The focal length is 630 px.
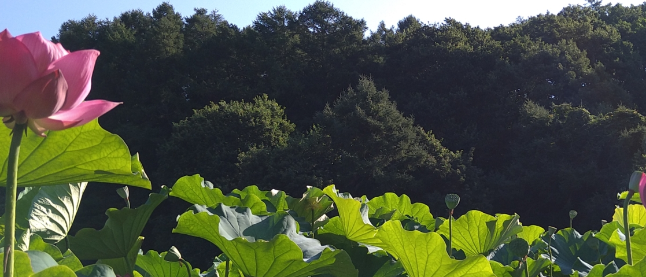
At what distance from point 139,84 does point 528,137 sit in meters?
8.94

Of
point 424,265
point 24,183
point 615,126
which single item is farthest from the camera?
point 615,126

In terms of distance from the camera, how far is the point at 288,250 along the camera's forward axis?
0.80 m

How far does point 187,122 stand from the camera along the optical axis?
492 inches

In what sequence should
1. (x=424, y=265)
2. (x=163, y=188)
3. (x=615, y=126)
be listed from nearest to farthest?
(x=424, y=265) < (x=163, y=188) < (x=615, y=126)

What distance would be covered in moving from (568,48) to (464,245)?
584 inches

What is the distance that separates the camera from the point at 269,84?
1542 centimetres

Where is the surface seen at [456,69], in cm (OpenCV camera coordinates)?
(336, -175, 1546)

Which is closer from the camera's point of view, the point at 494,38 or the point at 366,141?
the point at 366,141

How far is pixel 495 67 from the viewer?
599 inches

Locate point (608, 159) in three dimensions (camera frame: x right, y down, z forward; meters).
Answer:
(5.89, 0.43, 12.34)

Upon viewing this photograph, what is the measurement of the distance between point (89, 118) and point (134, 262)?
29.2 inches

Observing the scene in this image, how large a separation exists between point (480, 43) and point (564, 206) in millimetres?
5295

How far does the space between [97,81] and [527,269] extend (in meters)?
15.5

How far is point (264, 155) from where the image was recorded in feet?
38.1

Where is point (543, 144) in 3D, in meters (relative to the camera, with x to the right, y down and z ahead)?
(4.74, 0.14, 13.01)

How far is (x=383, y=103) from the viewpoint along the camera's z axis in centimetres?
1269

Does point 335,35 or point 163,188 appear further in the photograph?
point 335,35

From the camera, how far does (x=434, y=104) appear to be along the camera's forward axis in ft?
48.6

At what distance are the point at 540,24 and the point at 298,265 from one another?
1701 cm

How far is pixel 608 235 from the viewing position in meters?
1.34

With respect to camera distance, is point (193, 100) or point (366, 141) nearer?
point (366, 141)

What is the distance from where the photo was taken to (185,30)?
16.8 metres
